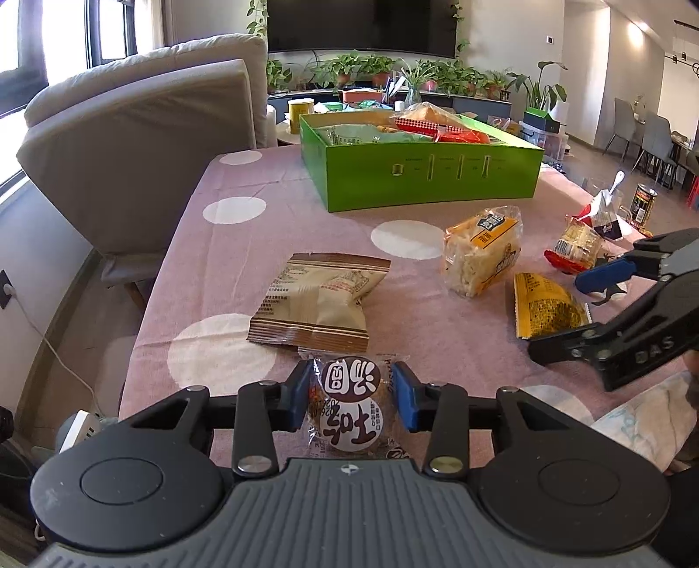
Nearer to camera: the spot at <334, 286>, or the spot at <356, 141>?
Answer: It looks like the spot at <334, 286> is nearer.
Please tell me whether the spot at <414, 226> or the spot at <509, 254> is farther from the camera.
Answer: The spot at <414, 226> lies farther out.
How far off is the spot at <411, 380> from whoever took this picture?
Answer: It's roughly 11.8 cm from the lens.
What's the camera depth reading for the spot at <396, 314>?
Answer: I'd say 21.3 cm.
